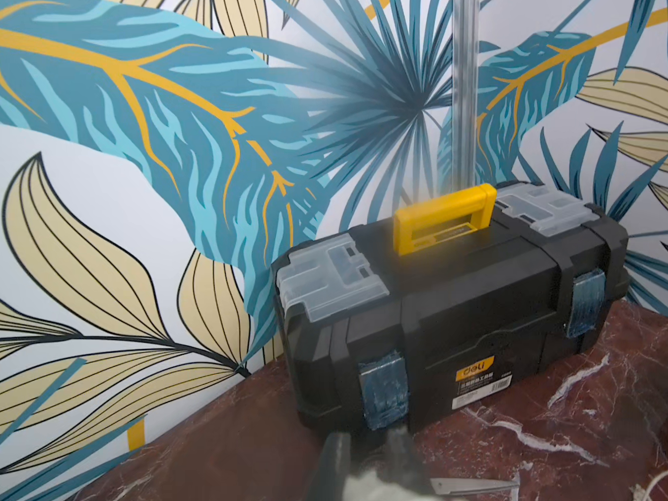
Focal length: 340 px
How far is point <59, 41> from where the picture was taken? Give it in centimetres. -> 32.6 centimetres or so.
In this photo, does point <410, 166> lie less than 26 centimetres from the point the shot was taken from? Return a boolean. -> False
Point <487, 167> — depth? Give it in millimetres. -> Close to 683 millimetres.
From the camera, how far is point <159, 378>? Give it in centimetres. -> I'd estimate 46.3 centimetres.
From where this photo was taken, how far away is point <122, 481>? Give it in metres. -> Looks like 0.433 metres.
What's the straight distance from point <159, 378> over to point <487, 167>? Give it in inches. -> Looks like 26.3 inches.
